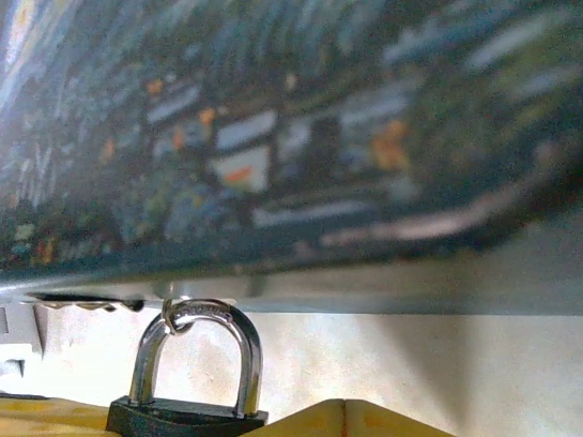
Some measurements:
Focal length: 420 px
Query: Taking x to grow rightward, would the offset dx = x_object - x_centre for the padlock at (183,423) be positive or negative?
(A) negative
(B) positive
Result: A
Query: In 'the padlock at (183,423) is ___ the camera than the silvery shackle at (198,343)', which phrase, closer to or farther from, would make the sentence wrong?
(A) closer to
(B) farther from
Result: B
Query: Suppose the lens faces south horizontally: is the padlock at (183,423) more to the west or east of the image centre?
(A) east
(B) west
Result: A
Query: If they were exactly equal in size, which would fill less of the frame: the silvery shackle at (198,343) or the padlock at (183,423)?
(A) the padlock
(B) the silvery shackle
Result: B
